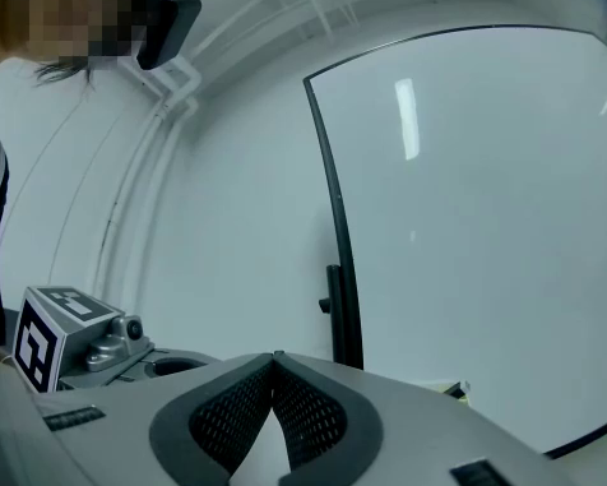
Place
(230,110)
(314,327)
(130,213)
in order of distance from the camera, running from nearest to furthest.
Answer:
(314,327) → (130,213) → (230,110)

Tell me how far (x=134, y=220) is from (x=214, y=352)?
93.4cm

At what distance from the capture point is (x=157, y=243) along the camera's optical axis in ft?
3.398

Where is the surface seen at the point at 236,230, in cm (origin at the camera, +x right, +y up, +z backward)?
(-33.0, 6.6, -91.9)

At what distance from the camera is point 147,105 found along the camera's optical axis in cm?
102.8

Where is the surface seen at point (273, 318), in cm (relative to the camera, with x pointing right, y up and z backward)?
(-11.1, -28.9, -70.0)

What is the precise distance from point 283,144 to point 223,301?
86.2cm

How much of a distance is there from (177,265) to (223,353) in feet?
2.058

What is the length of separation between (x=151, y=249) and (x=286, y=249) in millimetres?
905

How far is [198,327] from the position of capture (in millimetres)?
818

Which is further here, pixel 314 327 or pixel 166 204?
pixel 166 204

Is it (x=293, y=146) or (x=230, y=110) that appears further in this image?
(x=230, y=110)

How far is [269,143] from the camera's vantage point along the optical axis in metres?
1.034

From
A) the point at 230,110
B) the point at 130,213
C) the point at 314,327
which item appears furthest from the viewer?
the point at 230,110

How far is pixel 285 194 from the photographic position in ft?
2.855

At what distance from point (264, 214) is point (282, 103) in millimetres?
830

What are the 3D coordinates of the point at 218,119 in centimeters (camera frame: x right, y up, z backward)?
(-70.5, 109.6, -143.3)

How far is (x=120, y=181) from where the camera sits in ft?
2.683

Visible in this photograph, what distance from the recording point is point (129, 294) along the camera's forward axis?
0.760 meters

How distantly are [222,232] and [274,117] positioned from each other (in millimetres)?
794

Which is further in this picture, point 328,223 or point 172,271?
point 172,271

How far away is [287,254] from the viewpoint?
2.517 feet

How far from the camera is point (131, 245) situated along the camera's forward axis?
861mm
